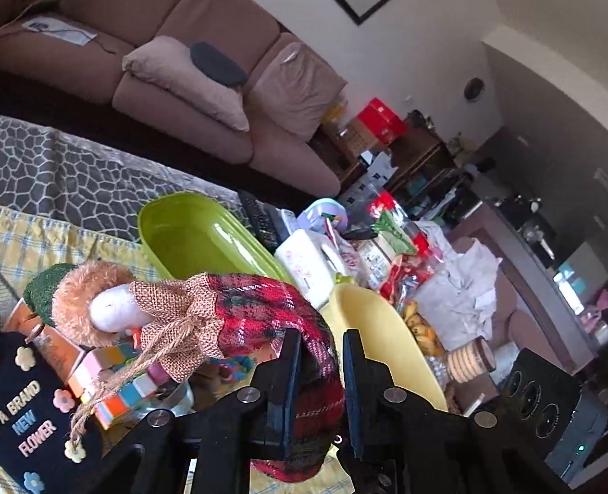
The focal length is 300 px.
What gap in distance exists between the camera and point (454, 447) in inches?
2.31

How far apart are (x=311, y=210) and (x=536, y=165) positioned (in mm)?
3997

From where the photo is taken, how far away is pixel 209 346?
12.7 cm

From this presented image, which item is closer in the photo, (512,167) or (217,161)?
(217,161)

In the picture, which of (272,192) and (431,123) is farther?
(431,123)

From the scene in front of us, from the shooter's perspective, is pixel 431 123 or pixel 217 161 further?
pixel 431 123

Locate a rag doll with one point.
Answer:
(210, 318)

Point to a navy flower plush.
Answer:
[23,414]

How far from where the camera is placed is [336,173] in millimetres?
1676

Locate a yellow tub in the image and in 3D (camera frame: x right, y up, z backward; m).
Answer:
[383, 333], at (0.145, -0.158, -0.514)

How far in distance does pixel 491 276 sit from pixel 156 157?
177.6cm

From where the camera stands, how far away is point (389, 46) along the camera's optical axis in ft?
6.043

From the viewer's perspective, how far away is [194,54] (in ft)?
2.853

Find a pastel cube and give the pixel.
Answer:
[119,386]

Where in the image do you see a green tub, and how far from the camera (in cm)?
(201, 237), 51.4 cm

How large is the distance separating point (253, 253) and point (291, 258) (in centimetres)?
9.6

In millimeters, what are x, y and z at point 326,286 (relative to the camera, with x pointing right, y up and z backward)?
(41, -73, -549)

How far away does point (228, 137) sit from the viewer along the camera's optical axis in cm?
104.9

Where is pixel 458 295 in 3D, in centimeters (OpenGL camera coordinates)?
(81.7, -25.0, -140.7)

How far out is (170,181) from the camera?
1.845 ft

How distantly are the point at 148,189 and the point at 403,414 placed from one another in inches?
22.10

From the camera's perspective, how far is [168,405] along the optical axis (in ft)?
0.800
